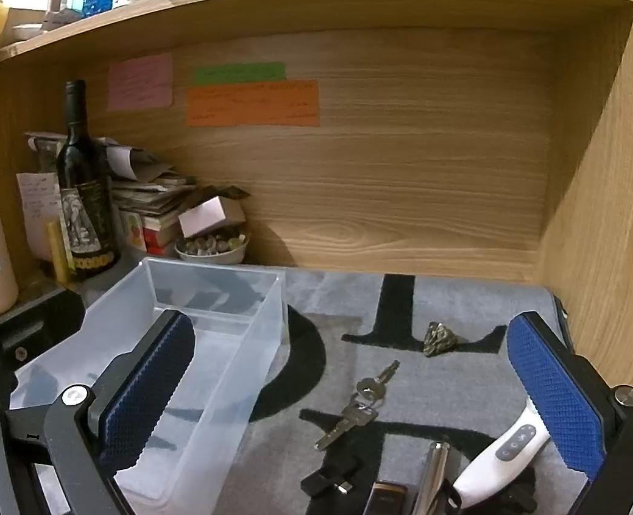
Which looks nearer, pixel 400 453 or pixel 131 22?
pixel 400 453

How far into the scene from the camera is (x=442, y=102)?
0.430 meters

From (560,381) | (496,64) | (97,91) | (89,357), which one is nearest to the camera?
(560,381)

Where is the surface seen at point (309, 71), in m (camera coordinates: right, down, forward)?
(-0.013, -0.246, 0.457)

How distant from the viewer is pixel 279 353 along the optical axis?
1.206 feet

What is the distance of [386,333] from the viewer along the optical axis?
39.3 centimetres

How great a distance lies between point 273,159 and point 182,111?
6.77 inches

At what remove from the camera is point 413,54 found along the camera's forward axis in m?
0.413

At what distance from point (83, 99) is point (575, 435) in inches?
21.01

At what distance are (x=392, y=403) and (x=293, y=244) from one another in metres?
0.315

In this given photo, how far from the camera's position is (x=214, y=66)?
0.485 m

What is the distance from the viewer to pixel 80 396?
6.9 cm

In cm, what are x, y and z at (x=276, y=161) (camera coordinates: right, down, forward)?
(-5.8, -13.5, 52.1)

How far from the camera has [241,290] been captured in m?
0.378

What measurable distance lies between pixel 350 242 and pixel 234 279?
215mm

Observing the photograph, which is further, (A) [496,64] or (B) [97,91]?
(B) [97,91]

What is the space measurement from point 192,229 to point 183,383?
24.4 cm

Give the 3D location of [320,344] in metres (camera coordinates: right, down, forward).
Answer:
(0.003, 0.090, 0.381)

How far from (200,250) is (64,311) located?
1.230ft

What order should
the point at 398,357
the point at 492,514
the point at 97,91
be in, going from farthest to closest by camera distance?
the point at 97,91
the point at 398,357
the point at 492,514

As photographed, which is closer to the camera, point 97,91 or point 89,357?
point 89,357

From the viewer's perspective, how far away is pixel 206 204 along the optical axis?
0.496 metres

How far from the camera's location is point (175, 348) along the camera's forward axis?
0.319 feet
